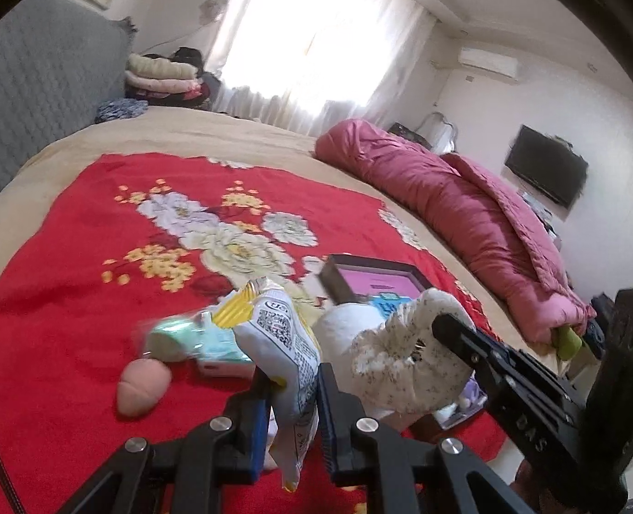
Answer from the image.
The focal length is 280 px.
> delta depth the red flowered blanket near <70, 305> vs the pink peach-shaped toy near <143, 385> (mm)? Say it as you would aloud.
Thirty-seven millimetres
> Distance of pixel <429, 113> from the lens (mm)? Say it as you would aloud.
Three thousand one hundred forty-five millimetres
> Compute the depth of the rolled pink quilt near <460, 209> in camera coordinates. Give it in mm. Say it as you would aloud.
Eight hundred ninety-two millimetres
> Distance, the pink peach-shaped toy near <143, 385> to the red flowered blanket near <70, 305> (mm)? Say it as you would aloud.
One hundred thirty-seven millimetres
